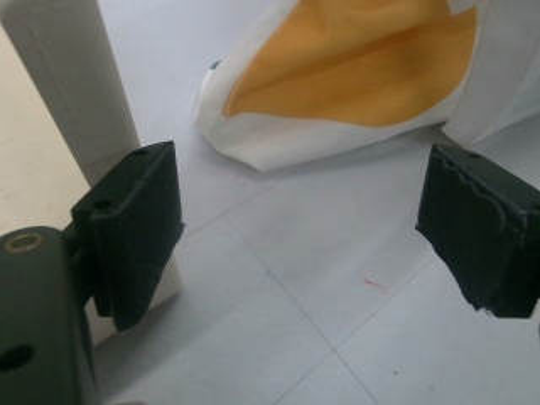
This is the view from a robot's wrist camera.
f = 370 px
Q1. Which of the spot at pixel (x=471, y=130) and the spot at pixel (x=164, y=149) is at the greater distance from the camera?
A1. The spot at pixel (x=471, y=130)

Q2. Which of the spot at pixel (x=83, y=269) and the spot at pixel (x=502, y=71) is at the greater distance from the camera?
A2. The spot at pixel (x=502, y=71)

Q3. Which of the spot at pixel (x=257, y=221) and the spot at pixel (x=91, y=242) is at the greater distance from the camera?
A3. The spot at pixel (x=257, y=221)

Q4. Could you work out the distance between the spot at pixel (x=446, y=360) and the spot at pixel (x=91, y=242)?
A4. 17.2 cm

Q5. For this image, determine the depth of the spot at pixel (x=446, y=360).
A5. 17.5 cm

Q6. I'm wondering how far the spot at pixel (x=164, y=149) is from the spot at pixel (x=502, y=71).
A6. 18.9 cm

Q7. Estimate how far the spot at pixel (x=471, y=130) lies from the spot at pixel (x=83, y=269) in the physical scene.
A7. 22.3 cm

